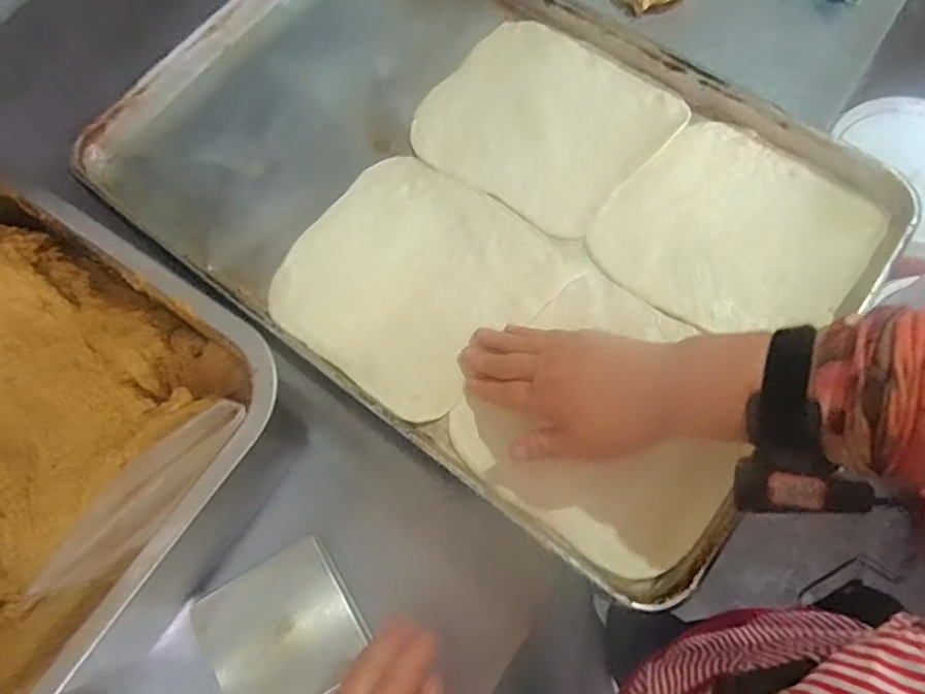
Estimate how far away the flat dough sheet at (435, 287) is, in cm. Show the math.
Edge pixels: (352, 183), (531, 322)
Physical size ~ 18.1 cm
Size in the image = sqrt((531 - 352)**2 + (322 - 183)**2) = 227 px
Focal length ~ 610 px
Depth = focal length * physical size / size in the image = 610 * 18.1 / 227 = 48.6 cm
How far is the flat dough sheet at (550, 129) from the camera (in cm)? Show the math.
Edge pixels: (453, 72), (630, 175)
Physical size ~ 18.1 cm
Size in the image = sqrt((630 - 453)**2 + (175 - 72)**2) = 205 px
Depth = focal length * physical size / size in the image = 610 * 18.1 / 205 = 53.9 cm
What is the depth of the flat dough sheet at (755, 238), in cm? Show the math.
Edge pixels: (621, 185), (838, 308)
Physical size ~ 20.3 cm
Size in the image = sqrt((838 - 621)**2 + (308 - 185)**2) = 249 px
Depth = focal length * physical size / size in the image = 610 * 20.3 / 249 = 49.7 cm
